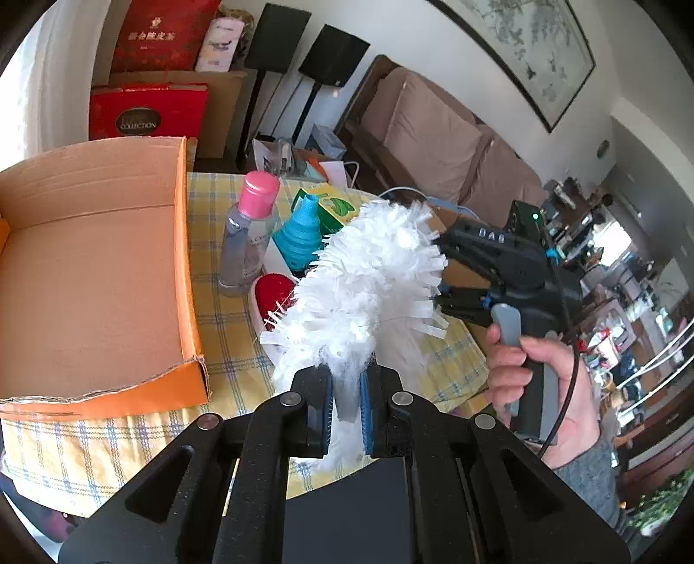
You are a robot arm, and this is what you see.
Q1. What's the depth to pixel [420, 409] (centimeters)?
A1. ~7.1 centimeters

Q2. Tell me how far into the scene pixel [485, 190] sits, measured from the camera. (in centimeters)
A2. ~133.3 centimeters

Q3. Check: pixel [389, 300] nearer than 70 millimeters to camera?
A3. no

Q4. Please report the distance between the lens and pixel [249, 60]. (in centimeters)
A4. ~54.7 centimeters

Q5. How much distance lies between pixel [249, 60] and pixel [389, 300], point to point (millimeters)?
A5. ~822 millimeters

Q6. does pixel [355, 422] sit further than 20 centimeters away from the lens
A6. no

